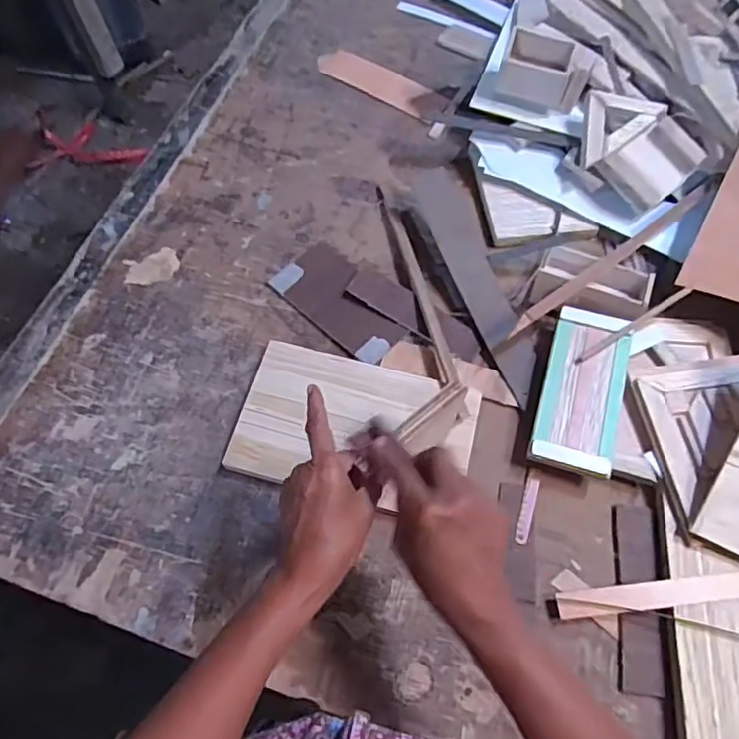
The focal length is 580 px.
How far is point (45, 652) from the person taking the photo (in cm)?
125.2

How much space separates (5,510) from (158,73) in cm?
182.7

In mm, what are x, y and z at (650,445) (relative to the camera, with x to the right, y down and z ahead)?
(280, 76, 575)

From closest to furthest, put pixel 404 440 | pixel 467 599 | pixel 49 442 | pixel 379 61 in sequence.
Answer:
pixel 467 599 < pixel 404 440 < pixel 49 442 < pixel 379 61

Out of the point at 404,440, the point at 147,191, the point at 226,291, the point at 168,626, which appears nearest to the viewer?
the point at 404,440

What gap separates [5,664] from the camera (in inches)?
48.05

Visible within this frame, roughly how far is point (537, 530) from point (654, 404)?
0.573ft

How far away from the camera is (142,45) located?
6.456ft

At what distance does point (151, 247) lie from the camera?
0.705 meters

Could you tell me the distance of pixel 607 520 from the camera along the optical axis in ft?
1.863

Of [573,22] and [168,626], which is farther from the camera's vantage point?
[573,22]

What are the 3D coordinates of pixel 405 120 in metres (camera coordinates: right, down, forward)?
(0.050, -0.344, 0.798)

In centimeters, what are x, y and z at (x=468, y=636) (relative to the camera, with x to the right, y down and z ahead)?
(6.2, 16.8, 36.4)

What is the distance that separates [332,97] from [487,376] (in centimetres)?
47.7

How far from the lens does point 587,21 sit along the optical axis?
2.503ft

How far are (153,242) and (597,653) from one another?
652mm

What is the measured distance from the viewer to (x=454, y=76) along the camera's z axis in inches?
32.64

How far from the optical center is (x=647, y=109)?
2.275ft

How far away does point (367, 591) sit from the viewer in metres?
0.533

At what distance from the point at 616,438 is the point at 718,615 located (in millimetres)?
175

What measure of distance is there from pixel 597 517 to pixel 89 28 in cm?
181.0

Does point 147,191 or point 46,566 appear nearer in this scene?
point 46,566

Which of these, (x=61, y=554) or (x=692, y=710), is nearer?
(x=692, y=710)
